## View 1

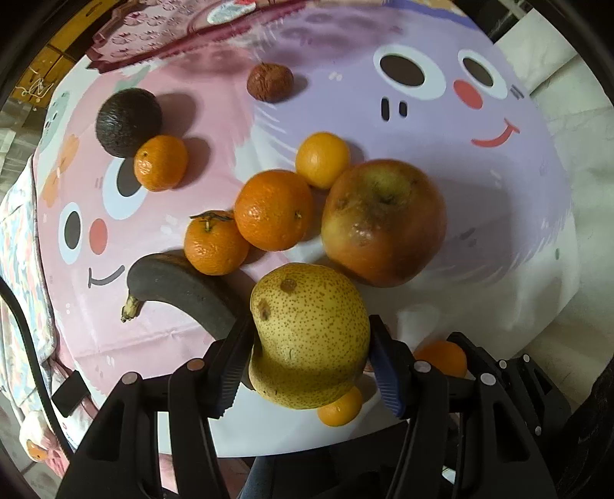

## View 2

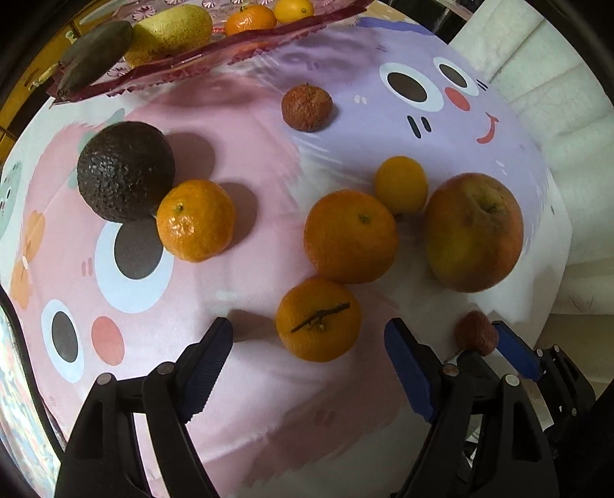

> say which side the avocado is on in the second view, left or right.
left
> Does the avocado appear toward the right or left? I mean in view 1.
left
